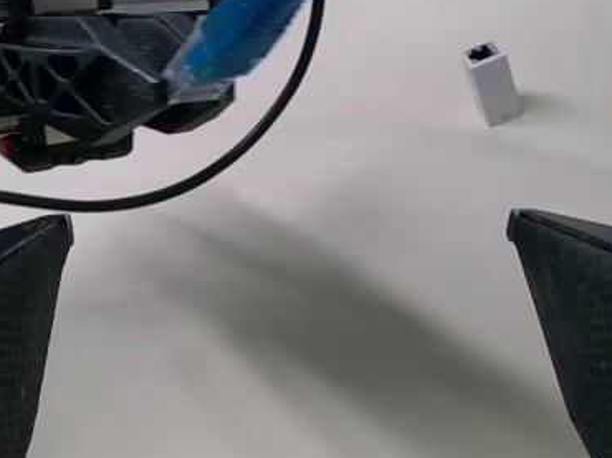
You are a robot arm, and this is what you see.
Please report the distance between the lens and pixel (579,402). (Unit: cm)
Pixel (579,402) sits about 8.9 cm away.

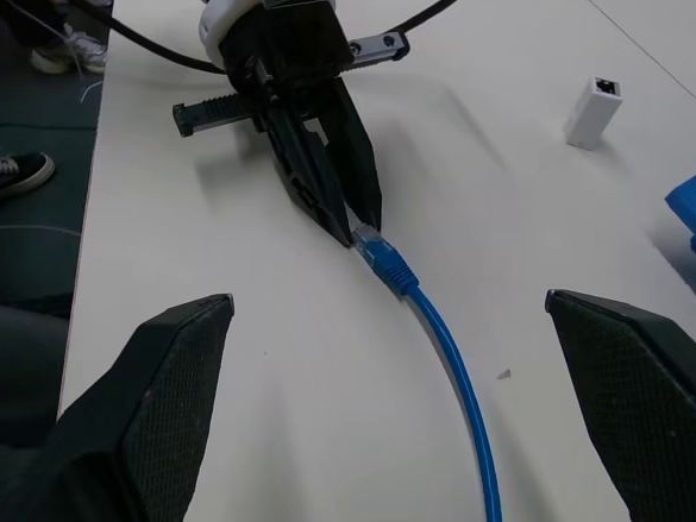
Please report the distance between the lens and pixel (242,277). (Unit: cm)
Pixel (242,277) sits about 20.4 cm away.

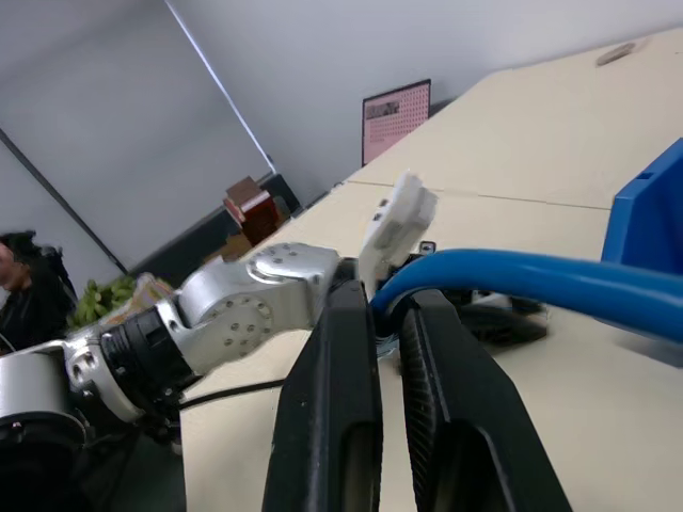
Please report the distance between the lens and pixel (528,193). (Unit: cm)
Pixel (528,193) sits about 40.7 cm away.

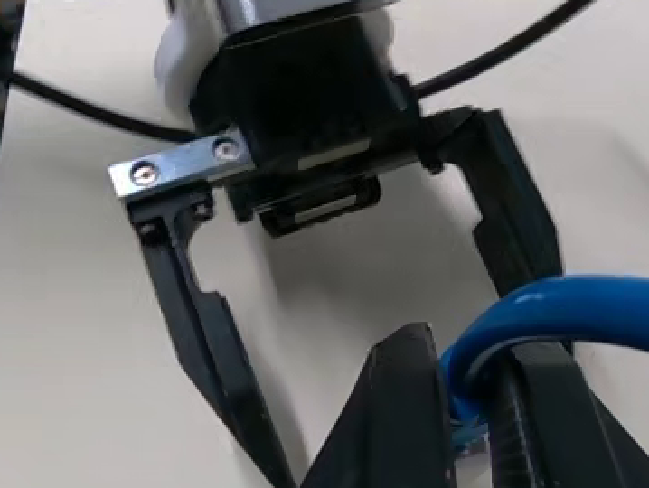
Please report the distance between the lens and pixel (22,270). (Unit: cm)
Pixel (22,270) sits about 25.5 cm away.

